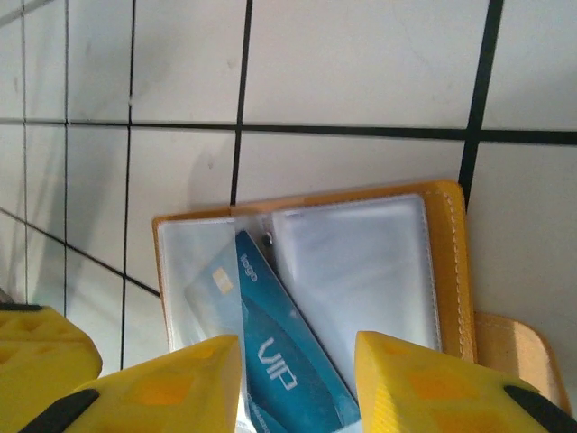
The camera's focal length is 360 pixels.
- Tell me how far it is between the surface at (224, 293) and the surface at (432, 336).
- ~90 millimeters.
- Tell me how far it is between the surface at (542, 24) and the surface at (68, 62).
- ~309 millimeters.
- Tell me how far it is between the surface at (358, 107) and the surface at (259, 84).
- ~51 millimeters.
